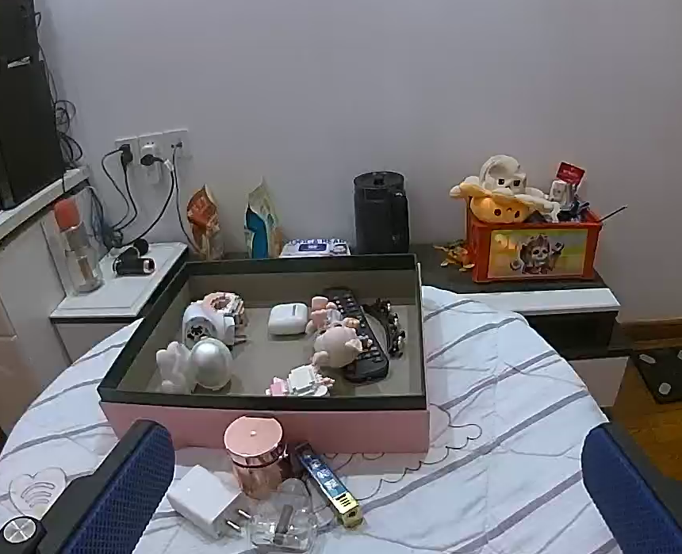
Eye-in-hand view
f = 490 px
### What's the depth of pixel column 435, row 151 in this frame?
128.5cm

### Please tell me whether pixel column 519, row 188 or pixel column 380, row 150 is farther from the camera.
Pixel column 380, row 150

### Estimate how far from the lens pixel column 353, row 414 is.
35.5cm

### distance camera pixel column 31, row 246
111.1cm

### Hey, which is nearer the camera, pixel column 189, row 492 or pixel column 511, row 307?
Pixel column 189, row 492

